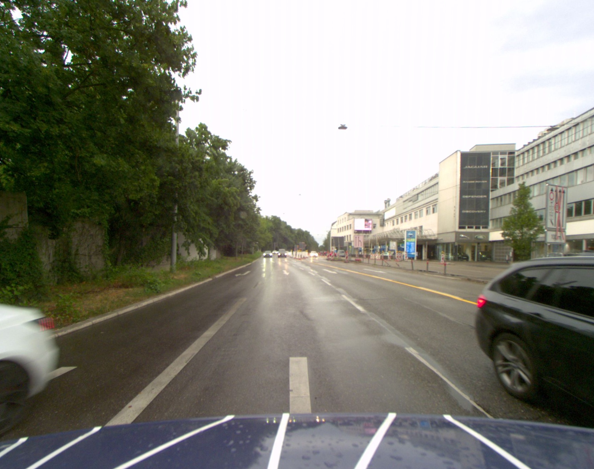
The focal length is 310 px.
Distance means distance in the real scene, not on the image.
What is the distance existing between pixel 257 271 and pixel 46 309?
58.8 feet

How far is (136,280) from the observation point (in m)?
12.0

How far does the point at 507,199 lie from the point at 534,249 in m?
15.1

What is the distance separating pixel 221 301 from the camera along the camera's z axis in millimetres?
10820

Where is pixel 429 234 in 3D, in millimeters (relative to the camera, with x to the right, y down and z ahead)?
(25895, 150, 62807)

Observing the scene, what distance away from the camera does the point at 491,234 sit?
54.3 meters

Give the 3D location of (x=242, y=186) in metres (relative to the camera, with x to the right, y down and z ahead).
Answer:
(-7.05, -6.09, 41.02)

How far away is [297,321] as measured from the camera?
24.4 ft

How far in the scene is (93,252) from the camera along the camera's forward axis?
1307 centimetres

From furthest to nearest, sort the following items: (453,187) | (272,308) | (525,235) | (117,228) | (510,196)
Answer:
(453,187) → (510,196) → (525,235) → (117,228) → (272,308)

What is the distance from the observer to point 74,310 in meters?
7.99

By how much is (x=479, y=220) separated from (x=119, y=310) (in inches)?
2312

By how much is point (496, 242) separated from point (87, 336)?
60425mm

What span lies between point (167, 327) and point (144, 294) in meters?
4.73

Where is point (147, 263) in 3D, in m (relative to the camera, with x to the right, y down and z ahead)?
(-8.87, 1.73, 18.21)

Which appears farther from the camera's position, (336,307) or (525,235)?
(525,235)

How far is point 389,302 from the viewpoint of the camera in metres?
9.74

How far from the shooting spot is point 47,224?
34.6 ft

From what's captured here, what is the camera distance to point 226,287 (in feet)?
48.1

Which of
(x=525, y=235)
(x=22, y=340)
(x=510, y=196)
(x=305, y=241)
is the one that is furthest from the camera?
(x=305, y=241)

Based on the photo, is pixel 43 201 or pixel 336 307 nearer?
pixel 336 307

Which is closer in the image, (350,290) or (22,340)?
(22,340)

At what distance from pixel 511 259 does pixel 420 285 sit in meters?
44.2
